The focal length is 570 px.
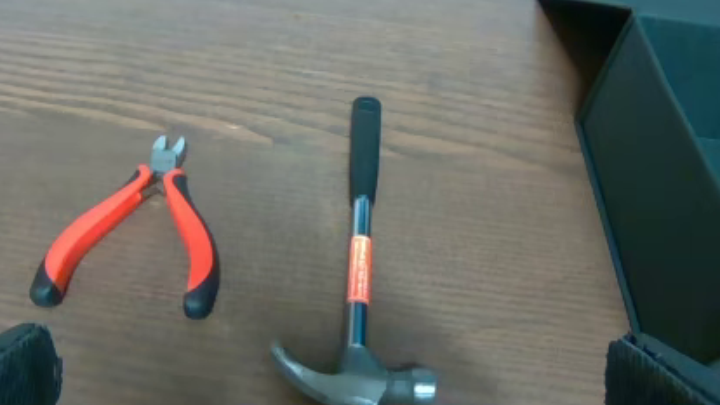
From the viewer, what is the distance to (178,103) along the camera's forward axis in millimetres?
329

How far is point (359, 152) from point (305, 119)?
4.5 centimetres

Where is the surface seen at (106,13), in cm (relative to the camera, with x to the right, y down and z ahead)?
(-17.8, -13.3, 37.9)

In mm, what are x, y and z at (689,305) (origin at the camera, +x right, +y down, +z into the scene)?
(129, 40, 230)

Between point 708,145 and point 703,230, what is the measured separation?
16.7 cm

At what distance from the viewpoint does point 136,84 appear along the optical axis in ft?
1.097

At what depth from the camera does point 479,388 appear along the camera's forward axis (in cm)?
24.1

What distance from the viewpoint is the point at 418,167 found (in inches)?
12.57

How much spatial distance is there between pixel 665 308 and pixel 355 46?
0.247 meters

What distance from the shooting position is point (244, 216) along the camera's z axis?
11.10 inches

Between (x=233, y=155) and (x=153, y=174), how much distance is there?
45mm

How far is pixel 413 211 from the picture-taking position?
29.8 centimetres

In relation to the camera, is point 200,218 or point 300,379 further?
point 200,218

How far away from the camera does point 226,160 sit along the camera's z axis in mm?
304

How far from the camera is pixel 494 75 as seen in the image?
1.268 feet

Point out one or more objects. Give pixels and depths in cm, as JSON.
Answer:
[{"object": "hammer", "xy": [362, 256], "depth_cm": 26.1}]

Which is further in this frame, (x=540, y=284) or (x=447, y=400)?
(x=540, y=284)
